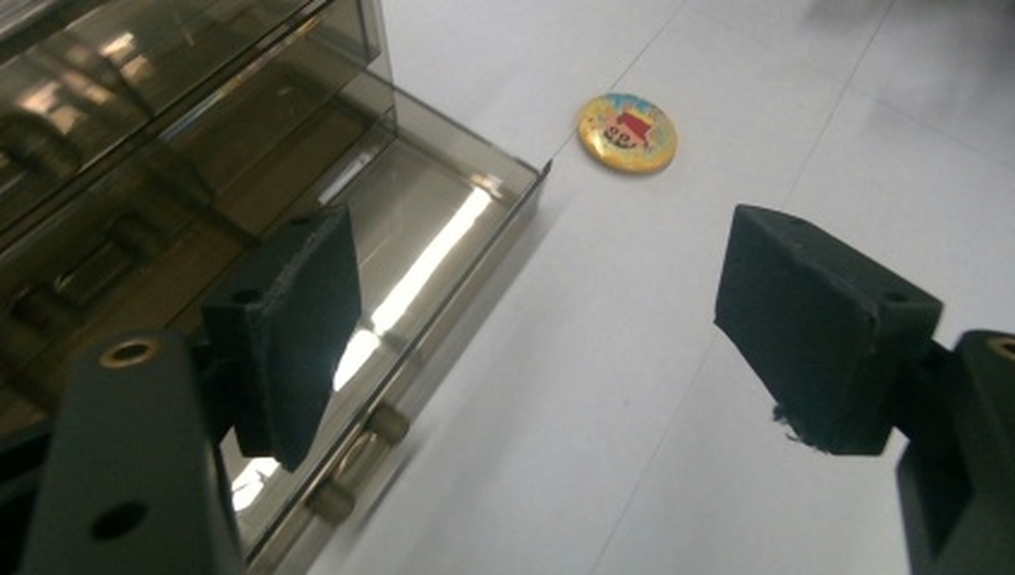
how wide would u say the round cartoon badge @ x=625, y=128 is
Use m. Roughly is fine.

0.04

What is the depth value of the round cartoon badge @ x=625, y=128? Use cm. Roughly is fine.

22

